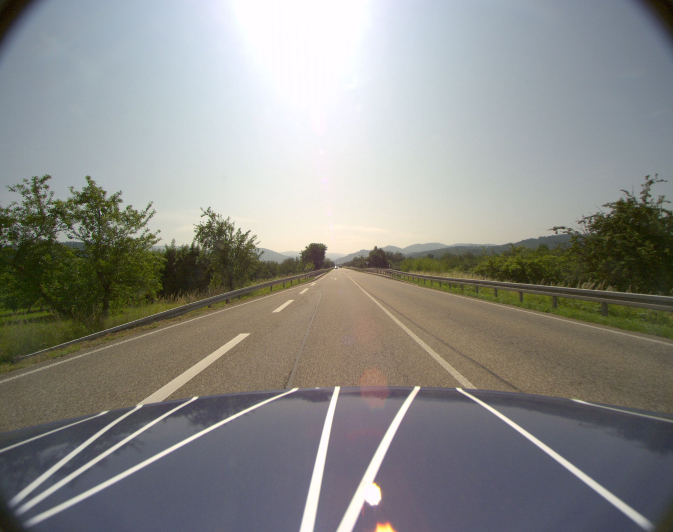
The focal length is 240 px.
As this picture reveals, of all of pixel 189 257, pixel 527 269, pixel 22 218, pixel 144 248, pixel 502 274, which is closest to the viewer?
pixel 22 218

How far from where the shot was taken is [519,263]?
19.1 metres

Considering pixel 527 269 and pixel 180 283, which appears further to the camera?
pixel 180 283

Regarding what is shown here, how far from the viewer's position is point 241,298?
15306 millimetres

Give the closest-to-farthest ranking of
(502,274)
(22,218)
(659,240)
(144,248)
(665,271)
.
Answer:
1. (22,218)
2. (144,248)
3. (665,271)
4. (659,240)
5. (502,274)

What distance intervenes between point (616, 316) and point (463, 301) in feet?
14.1

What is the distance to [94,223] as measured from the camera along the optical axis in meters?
8.91

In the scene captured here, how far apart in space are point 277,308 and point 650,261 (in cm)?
1779

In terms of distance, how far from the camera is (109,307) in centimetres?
927

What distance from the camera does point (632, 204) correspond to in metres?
12.2

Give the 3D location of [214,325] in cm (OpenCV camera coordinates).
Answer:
(-391, 178, 747)

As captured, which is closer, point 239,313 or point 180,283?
point 239,313

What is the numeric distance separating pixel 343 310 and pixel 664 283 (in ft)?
56.4

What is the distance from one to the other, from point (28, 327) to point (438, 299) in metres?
28.0

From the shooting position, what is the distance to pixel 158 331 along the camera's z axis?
23.3 feet

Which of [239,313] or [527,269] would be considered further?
[527,269]

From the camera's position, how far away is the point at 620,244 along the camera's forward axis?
1155 centimetres

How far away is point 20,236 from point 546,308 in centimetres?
1679

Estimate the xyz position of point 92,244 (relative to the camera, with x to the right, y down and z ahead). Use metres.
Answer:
(-9.17, -0.89, 8.83)

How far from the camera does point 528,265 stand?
19.0m

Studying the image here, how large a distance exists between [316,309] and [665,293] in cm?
1613

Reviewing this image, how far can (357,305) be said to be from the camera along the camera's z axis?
977 cm

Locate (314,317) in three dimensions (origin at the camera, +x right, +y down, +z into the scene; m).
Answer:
(-0.79, 1.64, 7.99)
